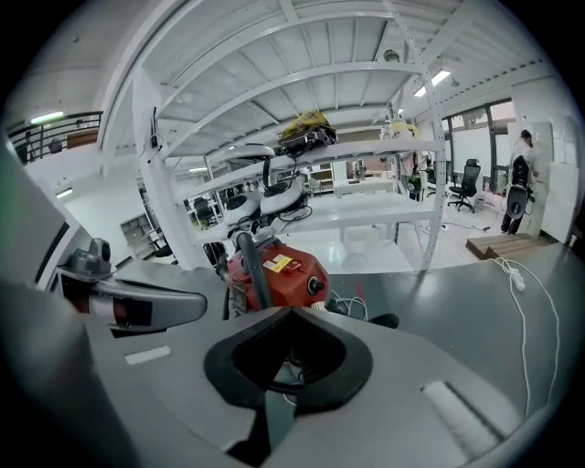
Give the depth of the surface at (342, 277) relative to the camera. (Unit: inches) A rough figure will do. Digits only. 32
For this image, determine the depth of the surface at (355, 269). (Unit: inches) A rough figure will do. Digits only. 39
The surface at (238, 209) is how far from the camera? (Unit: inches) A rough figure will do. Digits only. 38
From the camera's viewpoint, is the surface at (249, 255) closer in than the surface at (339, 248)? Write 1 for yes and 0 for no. 1
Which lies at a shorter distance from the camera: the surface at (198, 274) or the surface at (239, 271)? surface at (239, 271)
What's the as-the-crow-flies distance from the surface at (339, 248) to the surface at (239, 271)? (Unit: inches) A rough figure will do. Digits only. 47
